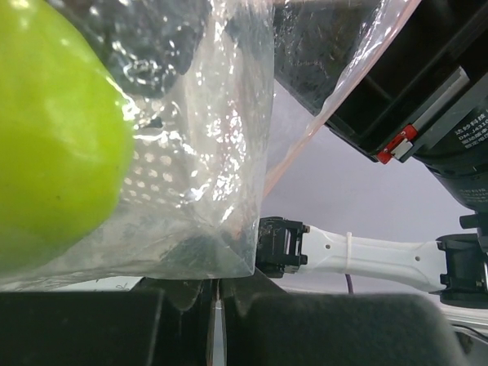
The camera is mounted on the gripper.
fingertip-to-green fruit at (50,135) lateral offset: 3cm to the left
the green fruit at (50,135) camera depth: 6cm
